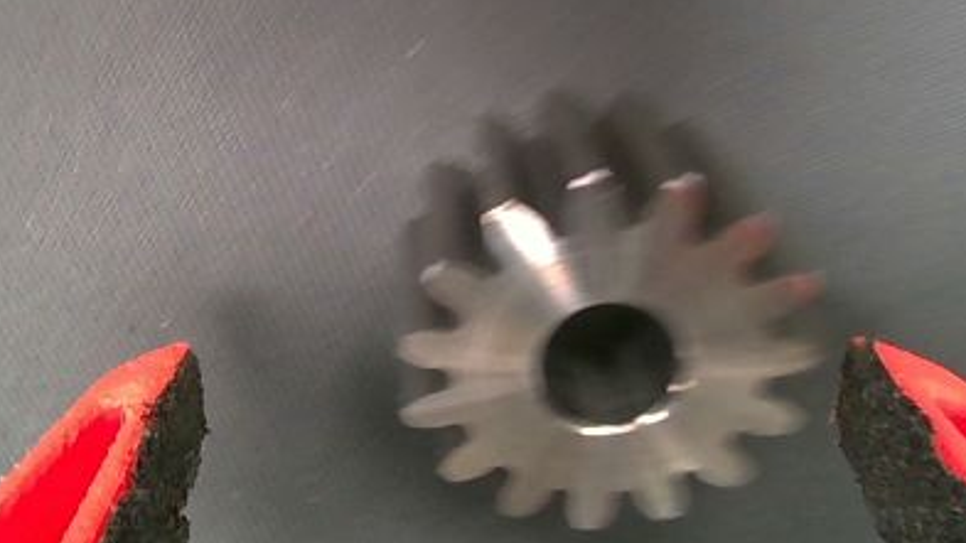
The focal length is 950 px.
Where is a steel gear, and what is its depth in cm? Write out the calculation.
Location: (605, 347)
Edge pixels: (587, 525), (640, 104)
Size in pixels = sqrt((640 - 587)^2 + (525 - 104)^2) = 424 px
Actual size: about 4.8 cm
Depth = focal length * actual size / size in pixels = 950 * 4.8 / 424 = 10.8 cm
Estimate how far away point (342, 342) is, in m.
0.12
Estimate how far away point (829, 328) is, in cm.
12.3
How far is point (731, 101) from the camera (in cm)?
11.2
